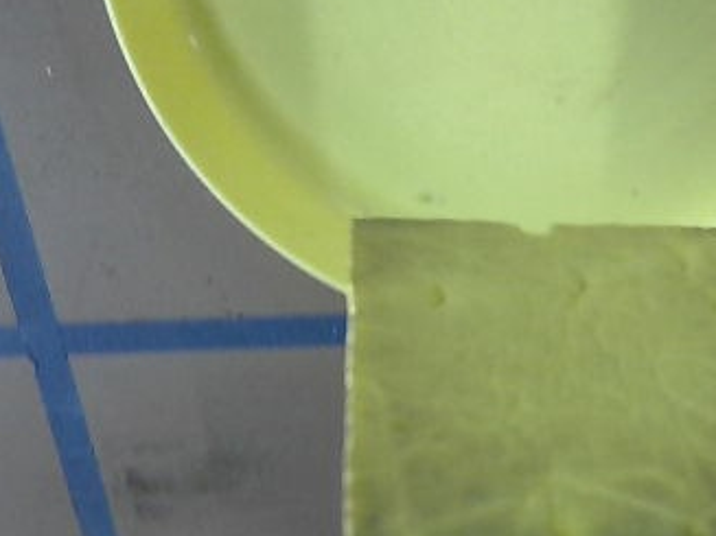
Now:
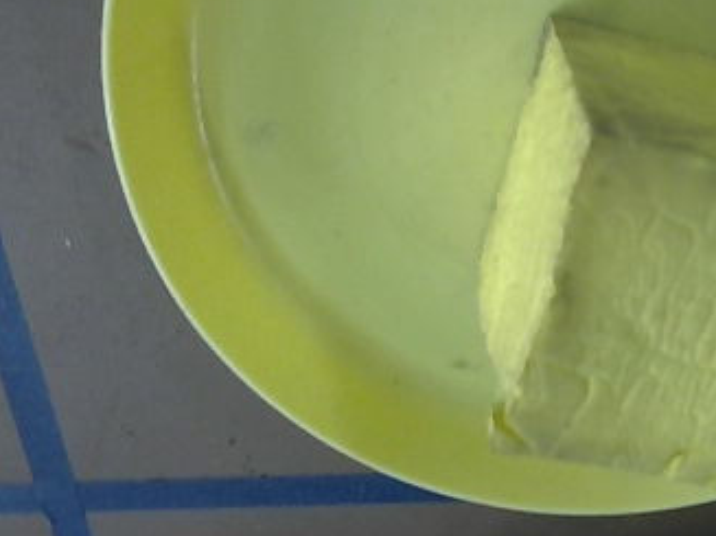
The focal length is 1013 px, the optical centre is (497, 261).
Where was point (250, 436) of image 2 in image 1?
[226, 273]
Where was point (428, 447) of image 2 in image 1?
hidden
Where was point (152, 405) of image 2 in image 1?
[130, 241]
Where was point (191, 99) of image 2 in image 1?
out of view
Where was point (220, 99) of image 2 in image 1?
out of view
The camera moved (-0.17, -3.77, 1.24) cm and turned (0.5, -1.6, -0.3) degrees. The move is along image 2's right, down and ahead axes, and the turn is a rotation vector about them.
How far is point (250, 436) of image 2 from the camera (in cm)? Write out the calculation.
Match in image 1: (226, 273)
Lens distortion: small
Without the rotation = (226, 273) rotated by (-0.5, 1.6, 0.3) degrees = (256, 280)
Disparity in y = 280 - 436 = -156 px
Pixels from centre = 280 - 261 = 19 px
Depth = (focal length · move down - pixels from centre · move ahead) / disparity = (1013 · (-3.77) - 19 · 1.24) / (-156) = (-3819.01 - 23.56) / (-156) = -3842.57 / (-156) = 24.6 cm
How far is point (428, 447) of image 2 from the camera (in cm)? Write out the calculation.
Match in image 1: hidden, so can't triangulate
Estimated depth ≈ 23.1 cm
